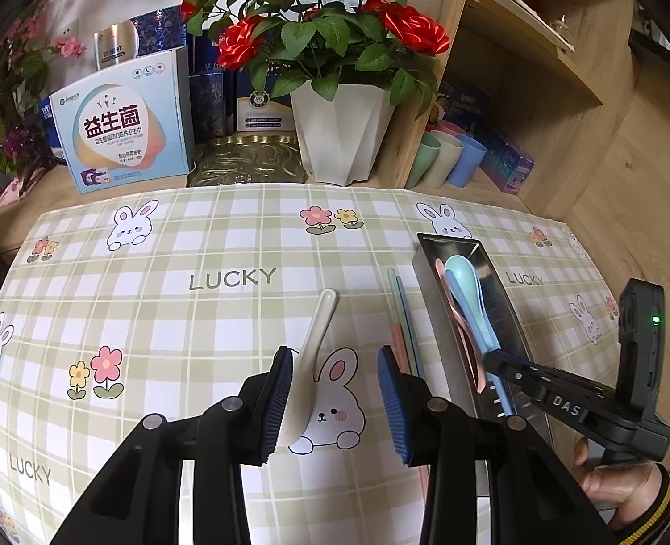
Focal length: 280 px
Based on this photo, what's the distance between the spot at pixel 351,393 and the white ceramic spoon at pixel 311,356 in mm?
48 mm
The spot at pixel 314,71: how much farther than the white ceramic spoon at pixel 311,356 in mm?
45 mm
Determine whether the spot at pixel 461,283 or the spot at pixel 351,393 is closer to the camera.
the spot at pixel 351,393
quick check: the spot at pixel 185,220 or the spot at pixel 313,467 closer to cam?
the spot at pixel 313,467
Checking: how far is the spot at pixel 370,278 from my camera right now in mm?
302 mm
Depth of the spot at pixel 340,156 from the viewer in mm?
393 mm
